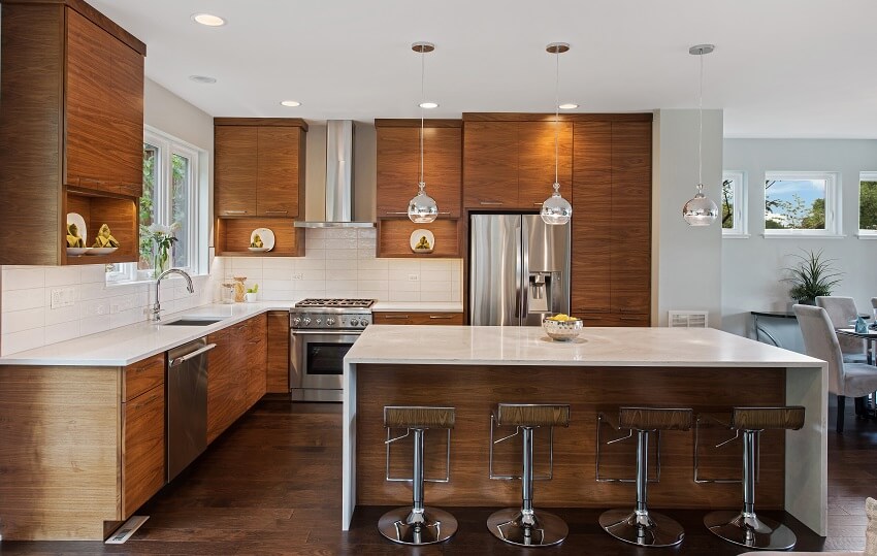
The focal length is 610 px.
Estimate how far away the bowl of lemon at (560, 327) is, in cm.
355.1
